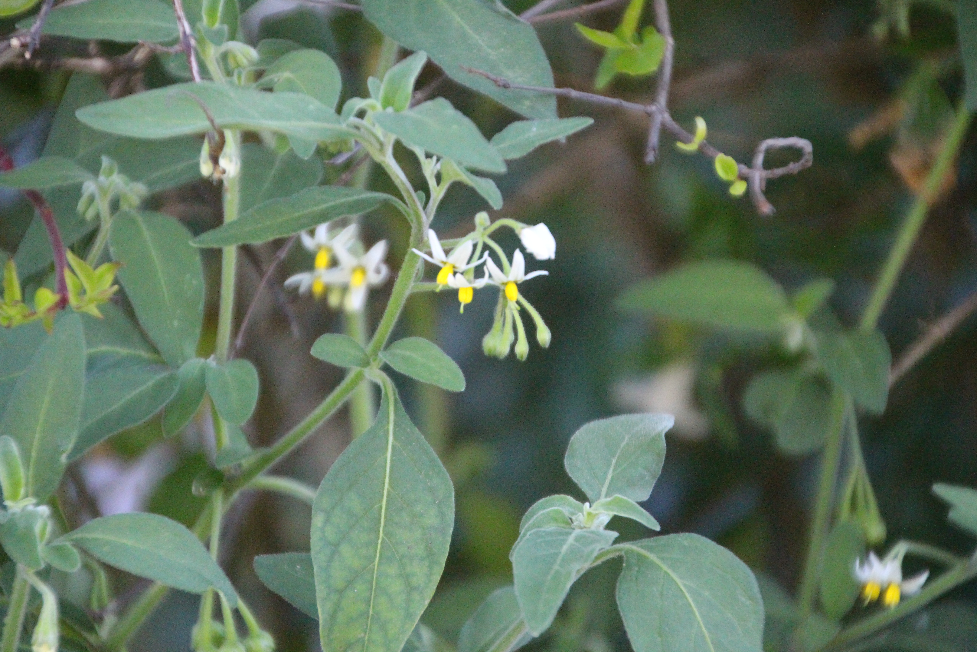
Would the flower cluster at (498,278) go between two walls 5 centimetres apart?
Yes.

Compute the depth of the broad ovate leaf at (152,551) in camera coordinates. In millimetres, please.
228 millimetres.

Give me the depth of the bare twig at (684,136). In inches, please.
10.2 inches.

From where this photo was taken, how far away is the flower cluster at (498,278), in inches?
9.8 inches.

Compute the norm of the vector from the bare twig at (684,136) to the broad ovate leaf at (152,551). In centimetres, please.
11.7 centimetres.

